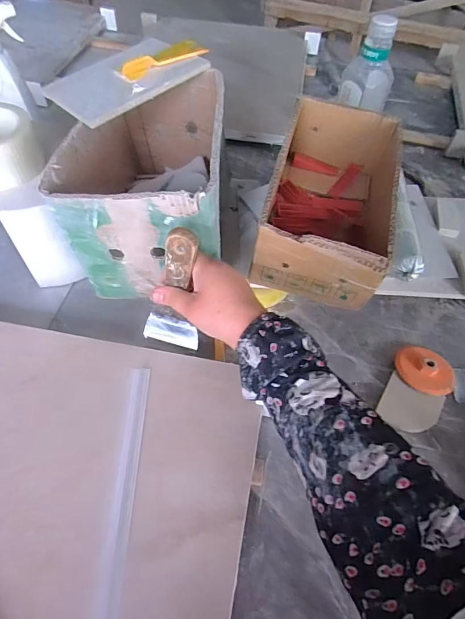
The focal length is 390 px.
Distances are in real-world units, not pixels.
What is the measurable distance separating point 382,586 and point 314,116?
54.7 cm

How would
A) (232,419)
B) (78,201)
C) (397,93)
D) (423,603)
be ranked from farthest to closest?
(397,93), (232,419), (78,201), (423,603)

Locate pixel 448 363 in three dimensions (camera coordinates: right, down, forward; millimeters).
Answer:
(295, 73, 536)

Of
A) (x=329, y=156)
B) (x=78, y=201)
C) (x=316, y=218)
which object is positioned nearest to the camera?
(x=78, y=201)

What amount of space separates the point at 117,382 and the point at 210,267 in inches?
7.70

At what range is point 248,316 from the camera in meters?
0.374

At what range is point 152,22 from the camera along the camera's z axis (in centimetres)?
106.8

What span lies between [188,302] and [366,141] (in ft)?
1.220

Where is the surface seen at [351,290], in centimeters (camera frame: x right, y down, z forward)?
(14.1, -2.3, 46.6)

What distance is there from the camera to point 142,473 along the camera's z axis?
0.419 metres

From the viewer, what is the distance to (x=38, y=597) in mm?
372

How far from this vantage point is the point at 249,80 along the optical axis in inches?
36.49

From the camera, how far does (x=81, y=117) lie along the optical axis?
1.567 ft

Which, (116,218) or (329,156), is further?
(329,156)

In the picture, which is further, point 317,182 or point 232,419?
point 317,182

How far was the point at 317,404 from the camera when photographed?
0.324 meters

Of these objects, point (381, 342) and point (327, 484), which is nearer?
point (327, 484)

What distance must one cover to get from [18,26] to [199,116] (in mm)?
732

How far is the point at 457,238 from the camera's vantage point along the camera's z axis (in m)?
0.578

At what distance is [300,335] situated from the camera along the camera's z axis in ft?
1.208

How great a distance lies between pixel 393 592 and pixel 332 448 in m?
0.095

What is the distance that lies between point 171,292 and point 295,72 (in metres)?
0.763

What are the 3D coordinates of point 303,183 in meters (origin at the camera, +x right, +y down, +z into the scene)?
(0.106, -0.190, 0.591)
